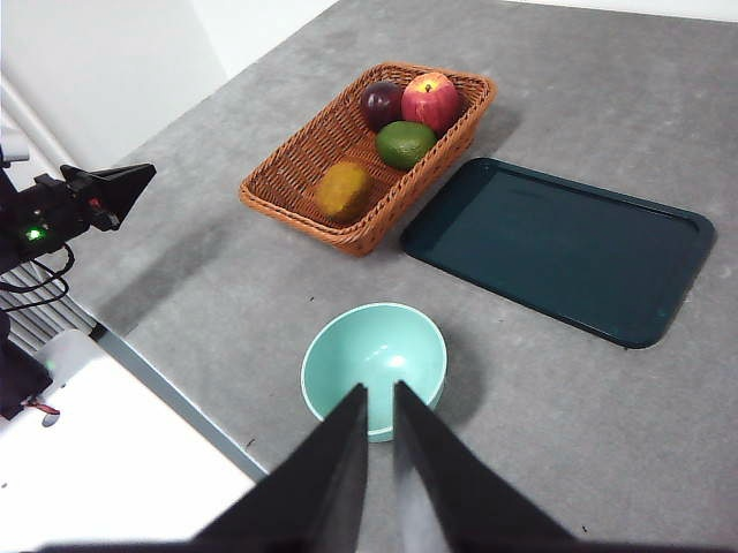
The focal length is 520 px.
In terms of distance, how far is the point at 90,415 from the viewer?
518 mm

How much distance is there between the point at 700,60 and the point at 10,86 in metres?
1.407

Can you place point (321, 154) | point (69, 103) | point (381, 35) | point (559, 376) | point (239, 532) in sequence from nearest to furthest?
point (239, 532)
point (559, 376)
point (321, 154)
point (381, 35)
point (69, 103)

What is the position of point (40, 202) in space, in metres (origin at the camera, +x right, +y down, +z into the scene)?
(-0.307, -0.067, 0.476)

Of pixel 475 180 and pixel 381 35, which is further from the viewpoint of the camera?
pixel 381 35

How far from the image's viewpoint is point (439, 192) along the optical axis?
600mm

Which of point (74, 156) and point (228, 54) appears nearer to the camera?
point (74, 156)

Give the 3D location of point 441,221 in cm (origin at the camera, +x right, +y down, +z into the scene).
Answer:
(6.9, -5.9, 57.0)

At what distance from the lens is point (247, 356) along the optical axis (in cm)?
52.0

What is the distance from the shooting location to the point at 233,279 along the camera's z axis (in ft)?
1.951

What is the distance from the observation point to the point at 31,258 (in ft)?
1.595

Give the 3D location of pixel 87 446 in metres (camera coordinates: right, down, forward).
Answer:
(-0.276, 0.163, 0.495)

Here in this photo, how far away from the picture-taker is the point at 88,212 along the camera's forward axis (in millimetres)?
511

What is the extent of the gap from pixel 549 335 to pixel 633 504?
0.473 ft

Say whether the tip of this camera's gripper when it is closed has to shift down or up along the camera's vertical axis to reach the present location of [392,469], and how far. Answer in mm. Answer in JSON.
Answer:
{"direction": "down", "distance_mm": 125}

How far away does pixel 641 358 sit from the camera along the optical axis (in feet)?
1.386

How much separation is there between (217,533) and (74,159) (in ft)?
5.210

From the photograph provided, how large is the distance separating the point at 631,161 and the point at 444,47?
1.241 ft

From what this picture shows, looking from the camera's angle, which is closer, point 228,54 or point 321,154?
point 321,154

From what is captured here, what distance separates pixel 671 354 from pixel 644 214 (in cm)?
15.4

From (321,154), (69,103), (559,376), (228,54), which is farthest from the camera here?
(228,54)

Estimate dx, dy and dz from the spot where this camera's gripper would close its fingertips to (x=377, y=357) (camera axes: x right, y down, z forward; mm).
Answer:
(-1, 44, 340)

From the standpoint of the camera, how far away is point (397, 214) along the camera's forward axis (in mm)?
569

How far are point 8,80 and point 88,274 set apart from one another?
2.894 feet

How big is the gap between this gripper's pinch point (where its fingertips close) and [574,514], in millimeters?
308

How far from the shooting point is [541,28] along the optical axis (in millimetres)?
777

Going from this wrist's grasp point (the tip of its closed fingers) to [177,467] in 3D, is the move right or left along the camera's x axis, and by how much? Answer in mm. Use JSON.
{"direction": "left", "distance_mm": 178}
